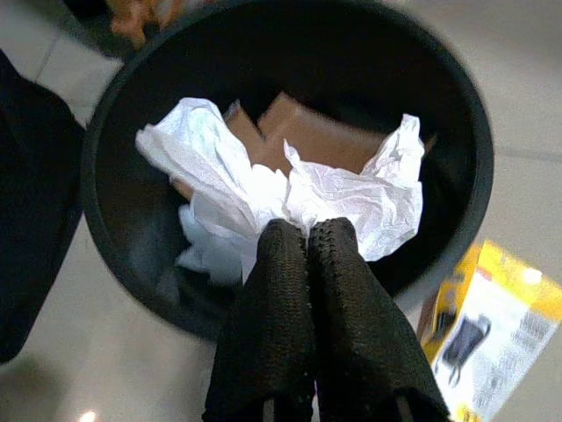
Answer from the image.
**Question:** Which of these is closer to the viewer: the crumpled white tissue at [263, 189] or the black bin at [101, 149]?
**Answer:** the crumpled white tissue

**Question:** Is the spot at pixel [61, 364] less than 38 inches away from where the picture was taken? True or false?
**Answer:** true

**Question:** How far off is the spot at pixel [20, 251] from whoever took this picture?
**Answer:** around 16.1 inches

